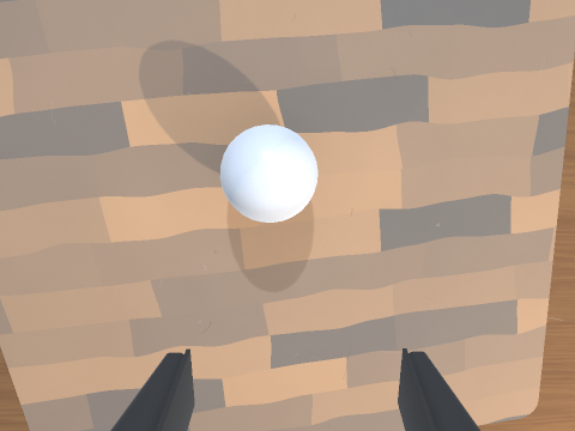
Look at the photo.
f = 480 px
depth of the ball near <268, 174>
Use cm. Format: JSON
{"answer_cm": 18.9}
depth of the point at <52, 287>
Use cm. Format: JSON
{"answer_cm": 24.3}
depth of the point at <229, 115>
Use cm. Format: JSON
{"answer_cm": 22.2}
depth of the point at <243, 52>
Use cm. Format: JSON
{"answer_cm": 21.4}
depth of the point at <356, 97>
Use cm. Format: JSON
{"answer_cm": 22.4}
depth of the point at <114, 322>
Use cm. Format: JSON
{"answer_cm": 25.2}
